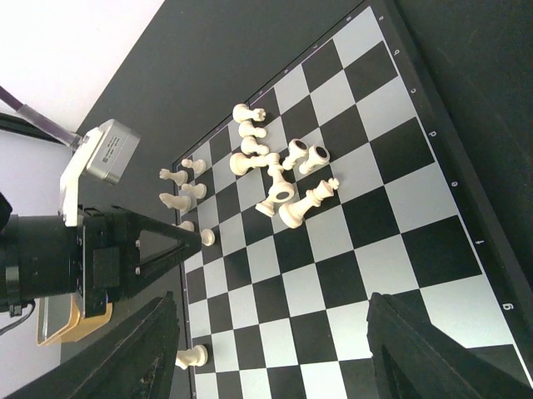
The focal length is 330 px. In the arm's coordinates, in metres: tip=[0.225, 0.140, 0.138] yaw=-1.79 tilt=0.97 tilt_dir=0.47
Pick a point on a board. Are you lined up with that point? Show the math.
Board: at (278, 294)
Spot straight below the gripper: (416, 298)
Error right in the image ≈ -0.100 m
Error up in the image ≈ -0.001 m
Image right, in the arm's axes = (cos(yaw), sin(yaw)) = (cos(-1.79), sin(-1.79)) = (-0.217, -0.976)
Image up, in the arm's axes = (-sin(yaw), cos(yaw)) = (0.976, -0.217)
Move = error right * image right + error up * image up = -0.100 * (-0.217, -0.976) + (-0.001) * (0.976, -0.217) = (0.021, 0.098) m
New position = tip + move = (0.225, 0.140) + (0.021, 0.098) = (0.246, 0.238) m
Distance to move = sqrt(0.021^2 + 0.098^2) = 0.100 m
Lined up (within 0.02 m)? 0.100 >= 0.02, so no
